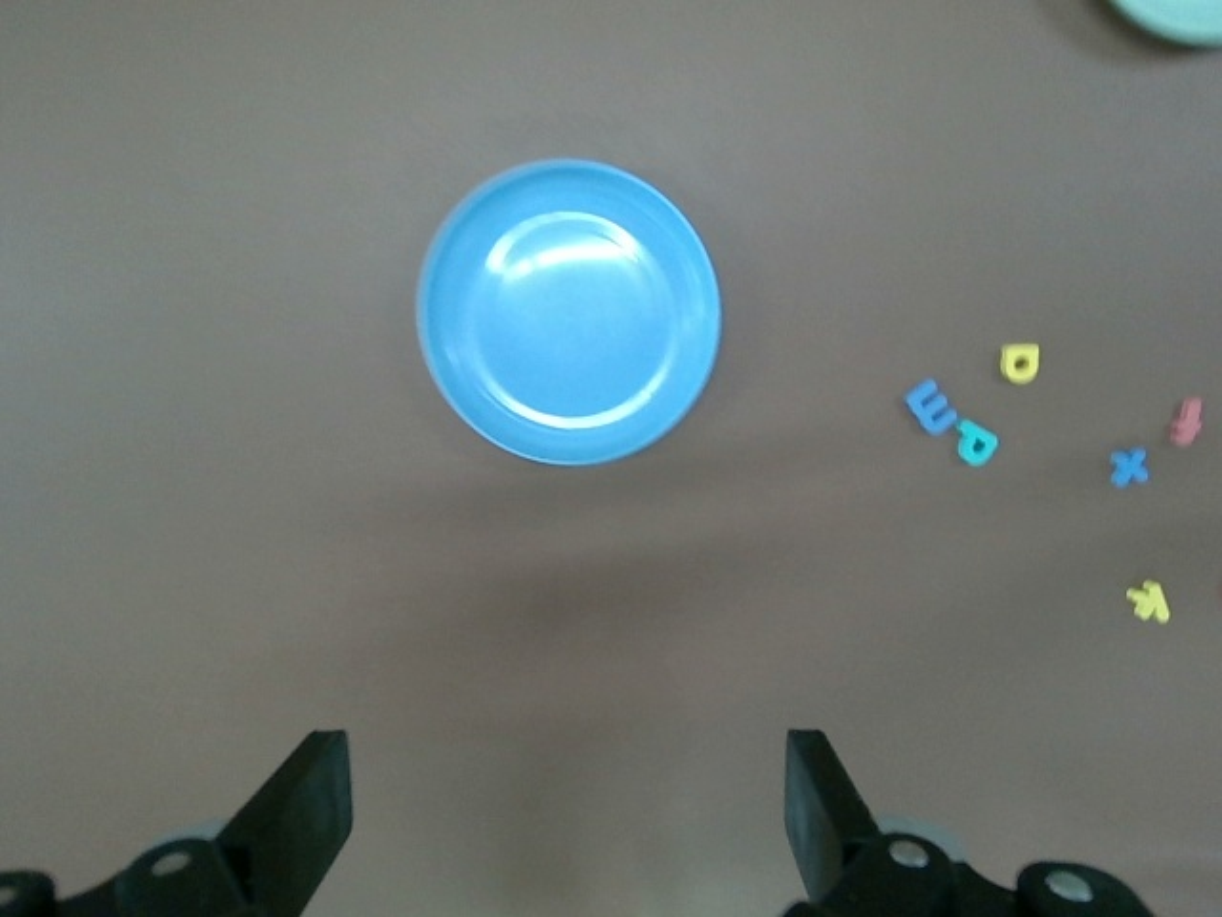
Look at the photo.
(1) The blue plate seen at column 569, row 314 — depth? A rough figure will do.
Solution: 503 mm
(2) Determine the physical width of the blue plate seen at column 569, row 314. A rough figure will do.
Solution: 197 mm
